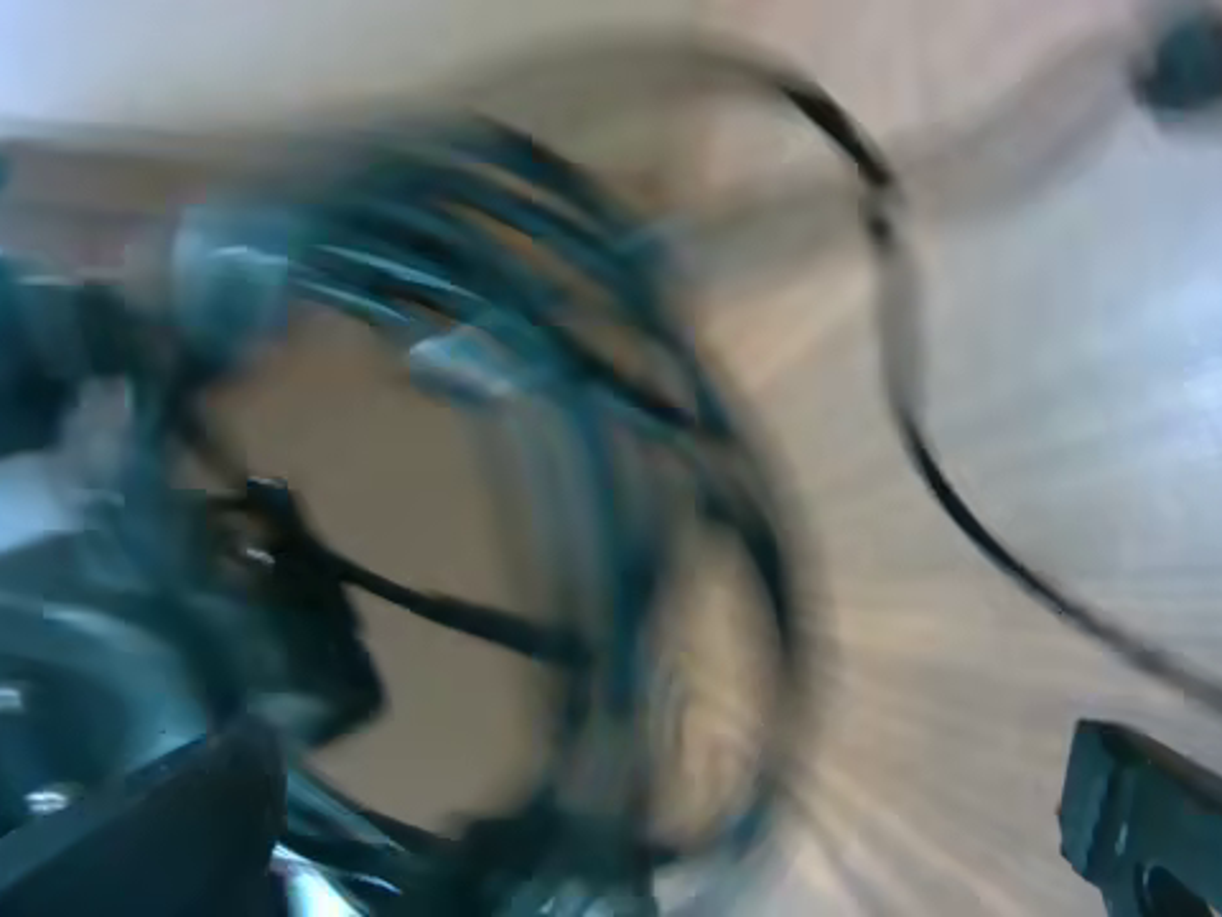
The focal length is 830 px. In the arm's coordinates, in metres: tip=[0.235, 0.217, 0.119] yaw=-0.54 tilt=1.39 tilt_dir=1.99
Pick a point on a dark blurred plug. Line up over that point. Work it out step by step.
Dark blurred plug: at (1192, 59)
Spot straight below the gripper: right of the picture
Offset right in the picture ~ -0.045 m
Offset up in the picture ~ 0.142 m
Picture right, in the arm's axes = (cos(yaw), sin(yaw)) = (cos(-0.54), sin(-0.54)) = (0.858, -0.514)
Picture up, in the arm's axes = (-sin(yaw), cos(yaw)) = (0.514, 0.858)
Move = offset right * picture right + offset up * picture up = -0.045 * (0.858, -0.514) + 0.142 * (0.514, 0.858) = (0.034, 0.145) m
New position = tip + move = (0.235, 0.217) + (0.034, 0.145) = (0.269, 0.362) m
Distance to move = sqrt(0.034**2 + 0.145**2) = 0.149 m
Already lined up (within 0.02 m)? 0.149 >= 0.02, so no
